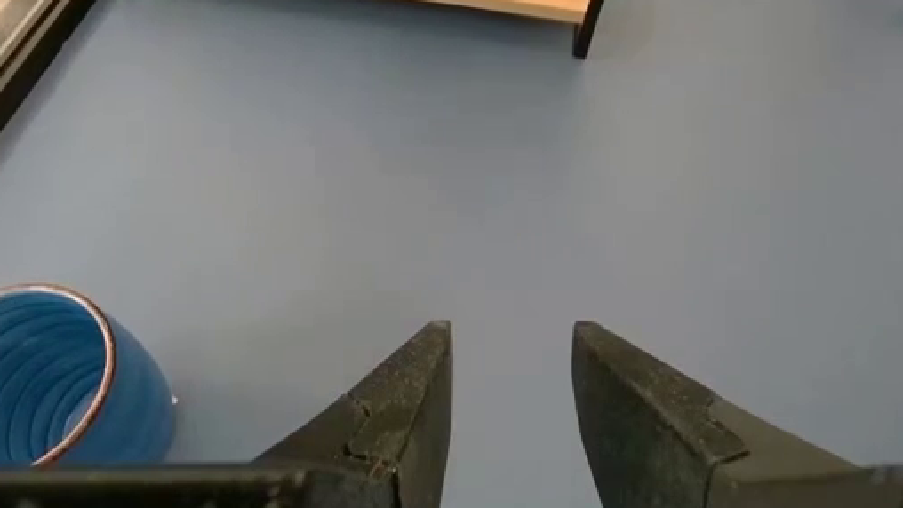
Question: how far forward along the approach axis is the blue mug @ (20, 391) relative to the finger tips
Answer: Around 6 inches to go.

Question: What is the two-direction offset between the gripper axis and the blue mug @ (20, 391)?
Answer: It's 9 inches to the left and 4 inches down.

